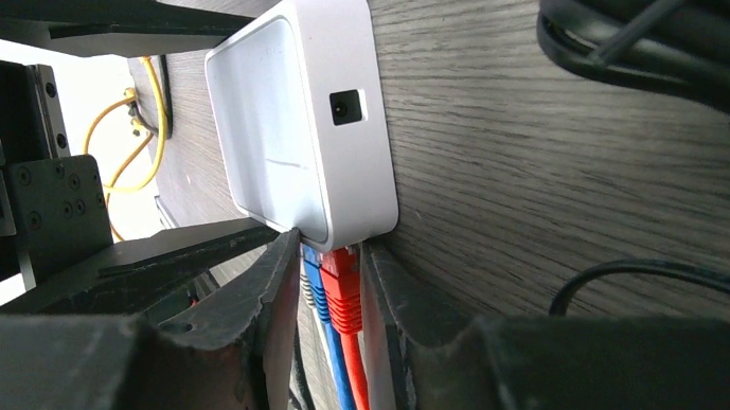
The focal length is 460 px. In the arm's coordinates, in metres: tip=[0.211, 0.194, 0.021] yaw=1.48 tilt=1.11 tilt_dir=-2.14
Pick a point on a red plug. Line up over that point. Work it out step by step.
Red plug: at (345, 290)
Spot straight below the gripper: (330, 243)
Offset right in the image ≈ 0.010 m
Offset up in the image ≈ -0.012 m
Image right, in the arm's axes = (cos(yaw), sin(yaw)) = (cos(1.48), sin(1.48)) = (0.091, 0.996)
Image up, in the arm's axes = (-sin(yaw), cos(yaw)) = (-0.996, 0.091)
Move = offset right · image right + offset up · image up = 0.010 · (0.091, 0.996) + (-0.012) · (-0.996, 0.091) = (0.013, 0.009) m
New position = tip + move = (0.211, 0.194) + (0.013, 0.009) = (0.224, 0.203) m
Distance to move = √(0.013² + 0.009²) = 0.016 m
Lined up before the move (within 0.02 m)? 0.016 < 0.02, so yes
